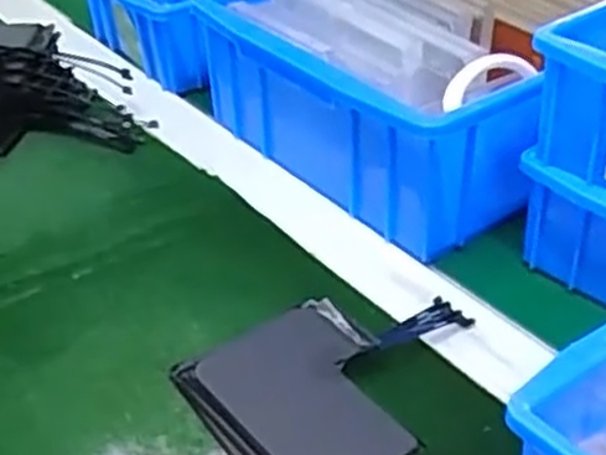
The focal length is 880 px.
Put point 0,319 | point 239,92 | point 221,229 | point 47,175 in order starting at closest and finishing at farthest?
point 0,319 → point 221,229 → point 47,175 → point 239,92

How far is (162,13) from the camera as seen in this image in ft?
1.815

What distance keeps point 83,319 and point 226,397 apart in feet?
0.310

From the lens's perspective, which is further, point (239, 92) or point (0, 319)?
point (239, 92)

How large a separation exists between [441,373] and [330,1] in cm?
24.2

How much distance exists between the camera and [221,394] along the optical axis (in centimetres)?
34.3

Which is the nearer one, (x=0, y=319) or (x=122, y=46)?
(x=0, y=319)

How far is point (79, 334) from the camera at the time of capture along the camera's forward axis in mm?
395

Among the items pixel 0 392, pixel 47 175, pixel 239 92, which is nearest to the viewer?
pixel 0 392

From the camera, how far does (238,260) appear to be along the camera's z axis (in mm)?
439

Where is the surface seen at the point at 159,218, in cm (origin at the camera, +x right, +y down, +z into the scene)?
(-7.4, -0.4, 46.6)

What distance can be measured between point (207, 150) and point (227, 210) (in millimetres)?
70

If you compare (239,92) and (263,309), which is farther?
(239,92)

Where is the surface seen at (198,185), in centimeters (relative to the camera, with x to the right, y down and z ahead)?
(-5.7, -2.3, 49.5)

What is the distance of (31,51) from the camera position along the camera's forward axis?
533mm

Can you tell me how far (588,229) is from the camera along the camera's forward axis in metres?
0.387

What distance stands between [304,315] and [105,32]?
34.9 cm

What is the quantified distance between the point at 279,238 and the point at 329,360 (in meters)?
0.118

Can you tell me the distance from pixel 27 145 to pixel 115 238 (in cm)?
12.0

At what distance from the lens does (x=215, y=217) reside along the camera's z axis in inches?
18.48

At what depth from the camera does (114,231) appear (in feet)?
1.490

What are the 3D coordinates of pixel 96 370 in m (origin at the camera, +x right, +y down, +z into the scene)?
(-0.087, 0.060, 0.377)

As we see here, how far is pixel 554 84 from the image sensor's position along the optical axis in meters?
0.368
